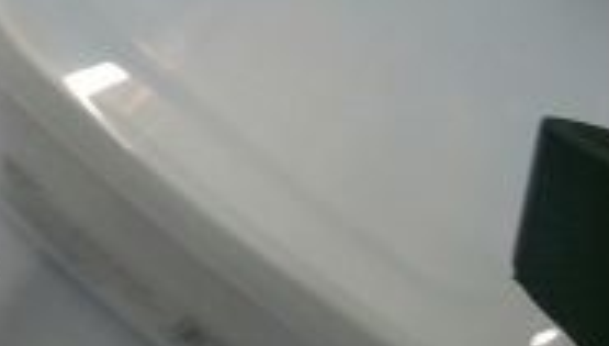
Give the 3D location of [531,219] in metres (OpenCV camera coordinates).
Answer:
(0.029, 0.006, 0.098)

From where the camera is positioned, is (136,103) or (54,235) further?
(54,235)

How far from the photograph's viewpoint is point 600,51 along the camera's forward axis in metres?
0.141

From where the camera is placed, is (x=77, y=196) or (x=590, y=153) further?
(x=77, y=196)

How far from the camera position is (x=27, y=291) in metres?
0.138

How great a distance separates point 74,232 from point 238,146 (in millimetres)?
46

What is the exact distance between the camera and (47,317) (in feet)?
0.451

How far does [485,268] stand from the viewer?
0.101m

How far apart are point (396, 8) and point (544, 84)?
0.097ft

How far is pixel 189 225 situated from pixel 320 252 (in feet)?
0.057

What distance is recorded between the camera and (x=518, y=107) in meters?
0.125

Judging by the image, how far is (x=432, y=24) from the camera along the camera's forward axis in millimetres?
124

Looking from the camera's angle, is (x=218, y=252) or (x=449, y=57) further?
(x=449, y=57)

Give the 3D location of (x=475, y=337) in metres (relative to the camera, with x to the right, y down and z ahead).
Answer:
(0.022, 0.022, 0.099)

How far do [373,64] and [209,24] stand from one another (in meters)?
0.027

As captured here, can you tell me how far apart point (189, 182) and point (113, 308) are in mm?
62

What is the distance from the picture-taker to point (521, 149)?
0.396 feet

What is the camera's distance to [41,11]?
0.300ft

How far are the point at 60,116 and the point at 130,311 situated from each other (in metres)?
0.060

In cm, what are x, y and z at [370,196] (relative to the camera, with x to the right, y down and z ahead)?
(0.9, 0.3, 10.2)

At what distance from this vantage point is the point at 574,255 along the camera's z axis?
9.3cm
